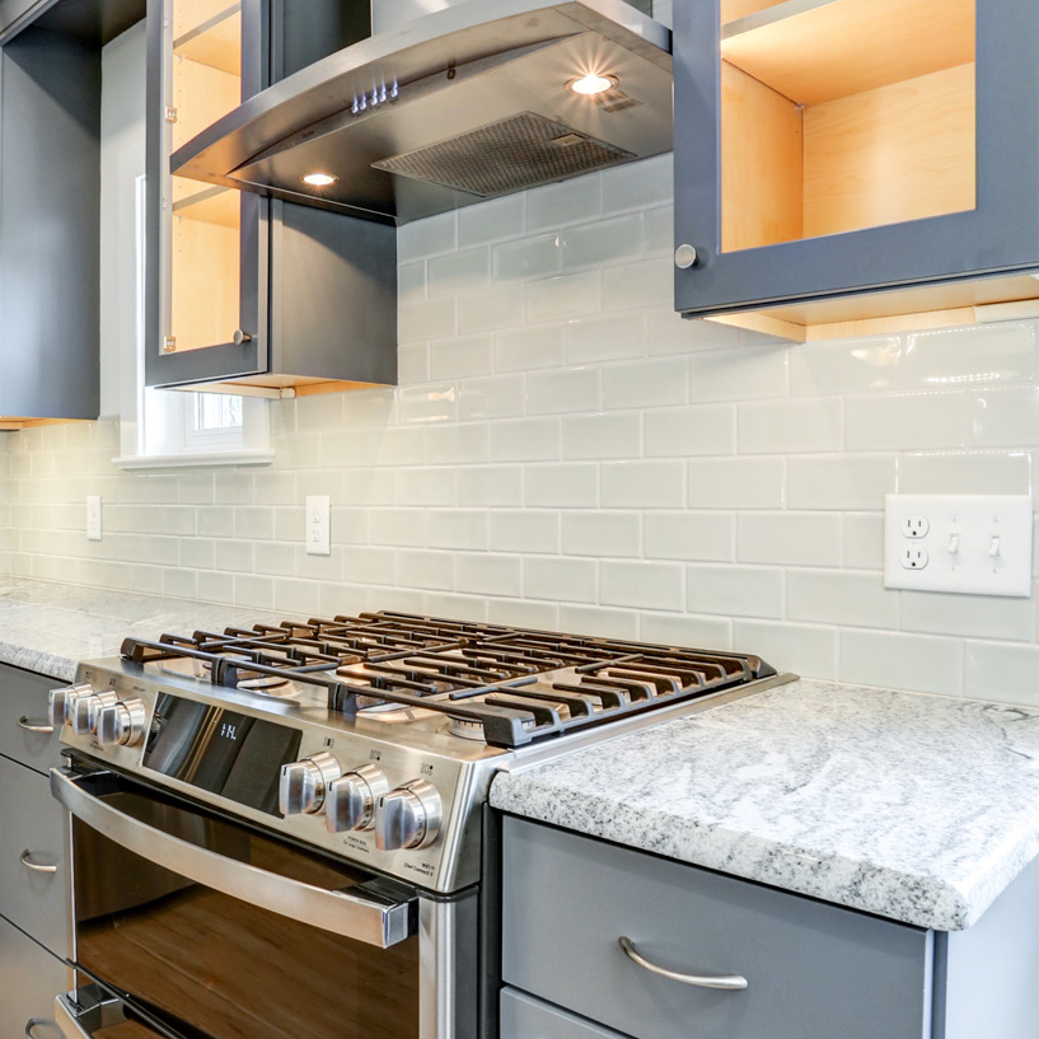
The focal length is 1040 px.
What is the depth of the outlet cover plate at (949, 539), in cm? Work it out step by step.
Opposite edges: (884, 544), (1033, 544)
Physical size ≈ 18.1 cm
Size in pixels = 1033 - 884 = 149 px
Distance from the camera = focal length · physical size / size in pixels = 1040 · 18.1 / 149 = 126.3 cm
